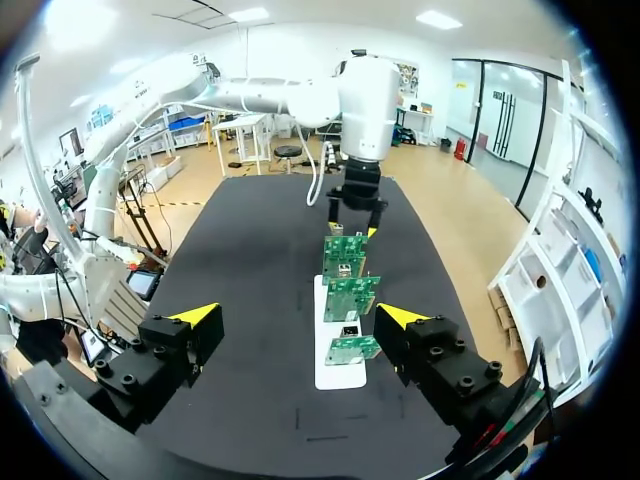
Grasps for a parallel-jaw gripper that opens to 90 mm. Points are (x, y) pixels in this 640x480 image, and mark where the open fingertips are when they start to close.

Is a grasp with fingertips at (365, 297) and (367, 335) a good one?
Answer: No

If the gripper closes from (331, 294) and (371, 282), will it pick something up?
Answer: No

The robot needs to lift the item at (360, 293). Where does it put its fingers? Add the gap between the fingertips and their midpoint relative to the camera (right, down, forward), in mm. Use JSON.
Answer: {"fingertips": [[321, 279], [385, 291]], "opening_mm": 85, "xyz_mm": [60, 67, 262]}

